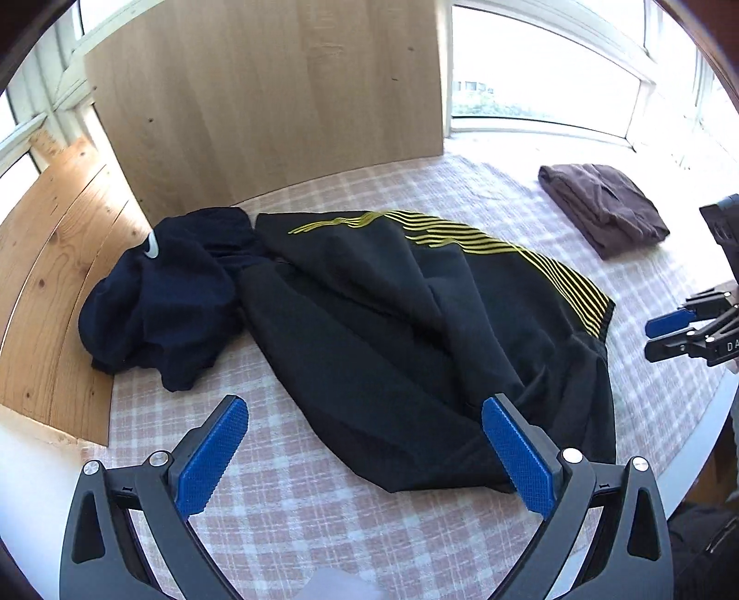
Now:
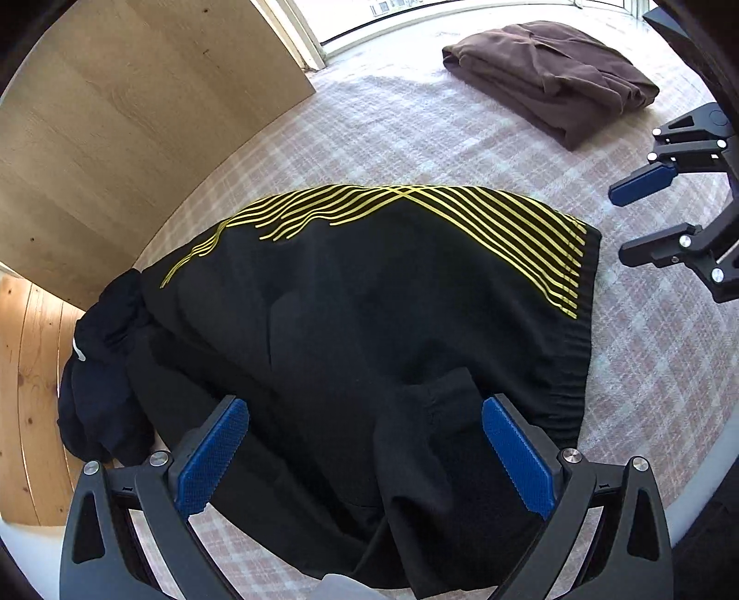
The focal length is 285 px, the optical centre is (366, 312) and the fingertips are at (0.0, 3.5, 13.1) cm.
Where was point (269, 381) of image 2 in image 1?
[431, 322]
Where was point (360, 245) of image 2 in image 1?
[487, 269]
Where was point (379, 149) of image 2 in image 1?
[495, 218]
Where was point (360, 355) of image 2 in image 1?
[490, 325]
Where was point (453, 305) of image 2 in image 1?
[539, 316]
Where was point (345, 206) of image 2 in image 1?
[475, 242]
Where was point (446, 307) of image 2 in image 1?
[535, 317]
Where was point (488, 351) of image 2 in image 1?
[557, 344]
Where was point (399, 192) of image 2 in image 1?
[515, 247]
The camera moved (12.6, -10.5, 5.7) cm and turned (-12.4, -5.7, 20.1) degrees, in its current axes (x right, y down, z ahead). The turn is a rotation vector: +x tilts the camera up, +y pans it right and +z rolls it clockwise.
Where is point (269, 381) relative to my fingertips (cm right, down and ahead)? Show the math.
Match in image 1: (431, 322)
Lens distortion: small
With the camera's turn undone = (431, 322) rotated by (12.4, 5.7, -20.1) degrees = (452, 231)
Disparity in x = 452 - 269 = 183 px
Pixels from centre = 452 - 366 = 86 px
Depth = (focal length * move right - pixels from centre * move ahead) / disparity = (285 * 12.6 - 86 * 5.7) / 183 = (3591 - 490.2) / 183 = 3100.8 / 183 = 16.9 cm
Right of the camera: about -6.1 cm
Down from the camera: about 4.4 cm
Offset = (right, down, depth) - fingertips = (-6.1, 4.4, 16.9) - (0.0, 3.5, 13.1) = (-6.1, 0.9, 3.8) cm
Between the fingers? no
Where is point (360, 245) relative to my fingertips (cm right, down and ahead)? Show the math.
Match in image 1: (487, 269)
Lens distortion: too large to triangulate
Depth by eye: about 18.9 cm
Right of the camera = (x - centre x) * depth / focal length = (360 - 366) * 18.9 / 285 = -0.4 cm
Down from the camera = (y - centre y) * depth / focal length = (245 - 312) * 18.9 / 285 = -4.4 cm
Offset = (right, down, depth) - fingertips = (-0.4, -4.4, 18.9) - (0.0, 3.5, 13.1) = (-0.4, -7.9, 5.8) cm
Between the fingers? no
